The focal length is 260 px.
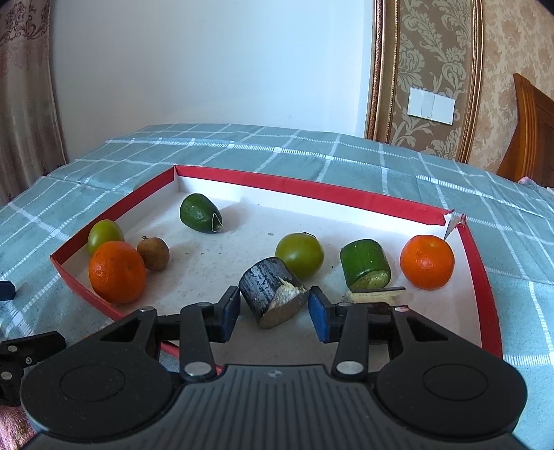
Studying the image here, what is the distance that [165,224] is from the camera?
24.3 cm

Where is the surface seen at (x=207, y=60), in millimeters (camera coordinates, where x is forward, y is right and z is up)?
(683, -218, 549)

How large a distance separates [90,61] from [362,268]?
1149mm

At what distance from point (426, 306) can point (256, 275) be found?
0.128 m

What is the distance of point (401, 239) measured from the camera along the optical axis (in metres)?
0.224

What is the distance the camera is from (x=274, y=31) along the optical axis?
24.42 inches

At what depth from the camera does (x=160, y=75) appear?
0.710 m

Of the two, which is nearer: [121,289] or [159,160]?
[121,289]

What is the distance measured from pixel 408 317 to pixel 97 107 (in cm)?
114.2

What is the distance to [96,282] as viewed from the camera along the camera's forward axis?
0.139 metres

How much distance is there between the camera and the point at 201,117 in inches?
31.31

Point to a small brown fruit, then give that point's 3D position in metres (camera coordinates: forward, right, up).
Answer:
(153, 253), at (0.180, -0.091, -0.017)

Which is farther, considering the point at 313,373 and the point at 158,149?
the point at 158,149

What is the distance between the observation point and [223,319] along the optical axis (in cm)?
9.4

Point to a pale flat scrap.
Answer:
(376, 294)

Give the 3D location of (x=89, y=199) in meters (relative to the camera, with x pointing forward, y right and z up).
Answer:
(0.296, -0.263, 0.045)

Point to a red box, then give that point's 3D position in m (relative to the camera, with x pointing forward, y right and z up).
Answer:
(312, 189), at (0.248, 0.036, 0.041)

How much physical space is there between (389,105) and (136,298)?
30.51 inches

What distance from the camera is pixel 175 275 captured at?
0.188 m

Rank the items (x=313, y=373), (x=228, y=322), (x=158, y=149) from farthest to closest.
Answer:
(x=158, y=149) > (x=228, y=322) > (x=313, y=373)
